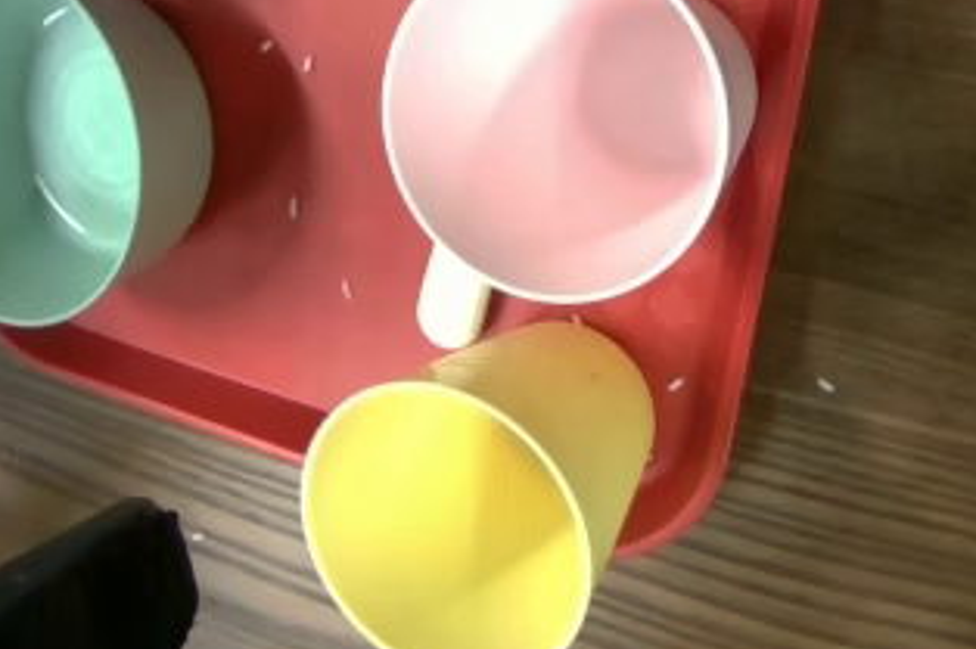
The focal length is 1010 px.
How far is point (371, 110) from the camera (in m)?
0.317
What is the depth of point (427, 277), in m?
0.313
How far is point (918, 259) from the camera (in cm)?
27.2
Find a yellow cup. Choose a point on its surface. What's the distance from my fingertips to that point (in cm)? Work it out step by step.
Where the fingertips would meet: pixel (628, 554), depth ≈ 9.5 cm
Yellow cup: pixel (470, 467), depth ≈ 29.1 cm
Forward = object depth - fingertip depth = 29.1 - 9.5 = 19.6 cm
Right of the fingertips ≈ -4.6 cm
Down from the fingertips ≈ 4.7 cm
Total distance = √(forward² + right² + down²) = √(19.6² + (-4.6)² + 4.7²) = 20.7 cm
